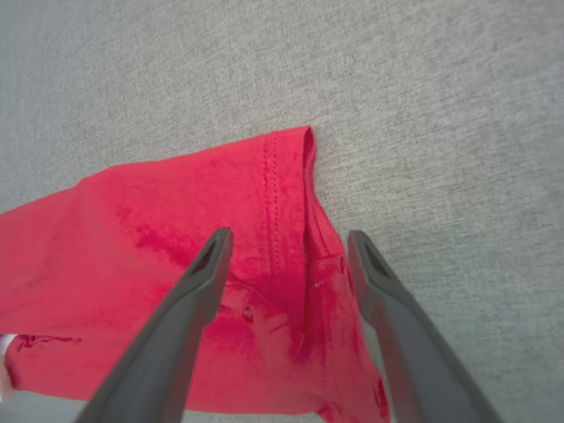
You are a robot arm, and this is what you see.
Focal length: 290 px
1. How far does the camera sit from the spot at <440, 202>?
Options: 24.2 centimeters | 35.8 centimeters | 16.3 centimeters | 11.0 centimeters
11.0 centimeters
2. How far does the camera sit from the spot at <70, 51>?
Options: 20.1 centimeters | 10.5 centimeters | 5.5 centimeters
20.1 centimeters
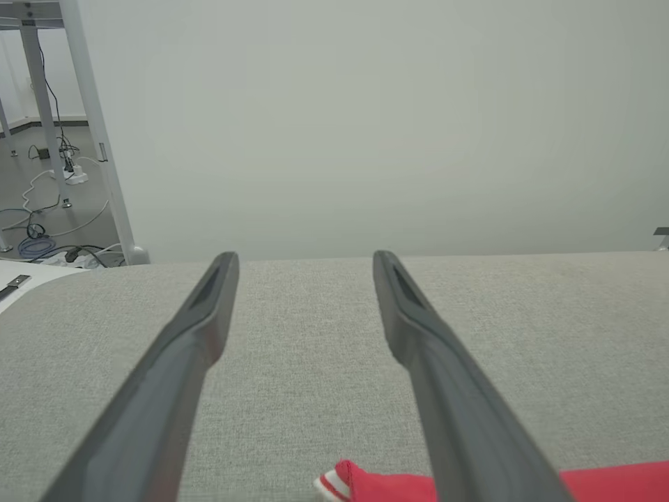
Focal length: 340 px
3. How far does the camera sit from the spot at <597, 38>?
Options: 12.2 centimeters | 26.2 centimeters | 56.3 centimeters
56.3 centimeters
4. How far does the camera sit from the spot at <40, 199>?
Options: 70.5 centimeters | 134.4 centimeters | 488.0 centimeters | 256.1 centimeters
134.4 centimeters
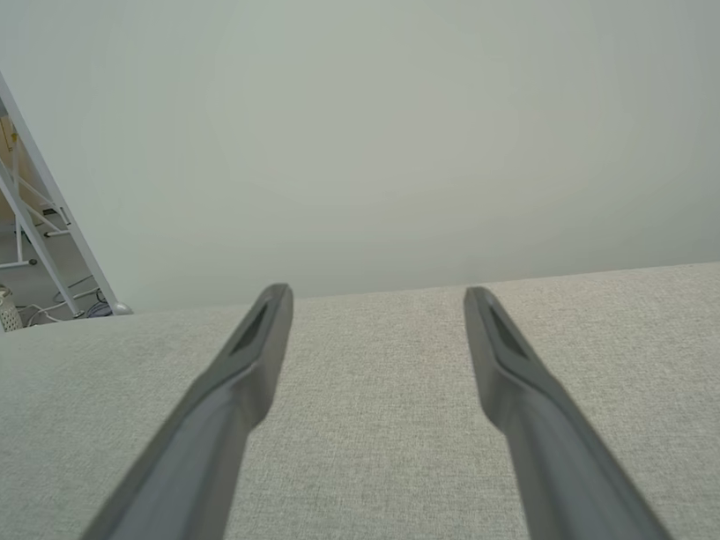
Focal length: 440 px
5. How far does the camera sit from the spot at <519, 227>?
Options: 7.4 centimeters | 30.7 centimeters | 15.1 centimeters | 62.7 centimeters
62.7 centimeters
6. How far does the camera sit from the spot at <66, 25>?
Options: 133.7 centimeters | 13.0 centimeters | 61.4 centimeters | 28.2 centimeters
61.4 centimeters
